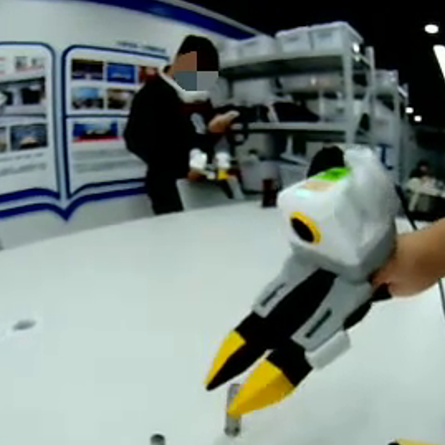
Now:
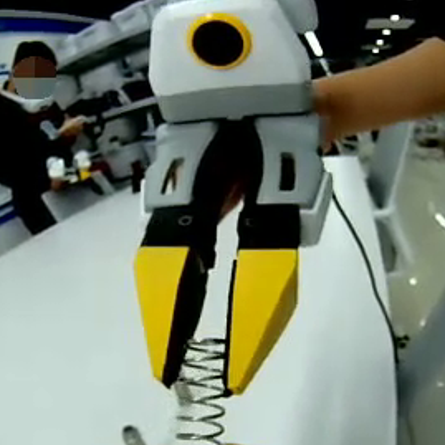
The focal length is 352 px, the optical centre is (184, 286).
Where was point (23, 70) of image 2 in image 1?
[186, 61]
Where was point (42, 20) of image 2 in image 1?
[208, 18]
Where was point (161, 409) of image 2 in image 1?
hidden
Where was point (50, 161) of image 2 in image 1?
[193, 152]
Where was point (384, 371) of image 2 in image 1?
out of view
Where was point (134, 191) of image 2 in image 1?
[263, 205]
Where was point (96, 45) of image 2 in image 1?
[257, 57]
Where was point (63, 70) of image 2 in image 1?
[221, 72]
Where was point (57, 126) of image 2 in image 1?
[205, 122]
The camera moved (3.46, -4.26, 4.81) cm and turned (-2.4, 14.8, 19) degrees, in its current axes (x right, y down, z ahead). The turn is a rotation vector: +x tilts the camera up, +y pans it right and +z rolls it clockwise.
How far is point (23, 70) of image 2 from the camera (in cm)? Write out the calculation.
Match in image 1: (186, 61)
Lens distortion: too large to triangulate
Depth by eye: about 126.0 cm
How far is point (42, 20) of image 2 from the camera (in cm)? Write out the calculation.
Match in image 1: (208, 18)
Lens distortion: too large to triangulate
Depth by eye: about 233.3 cm
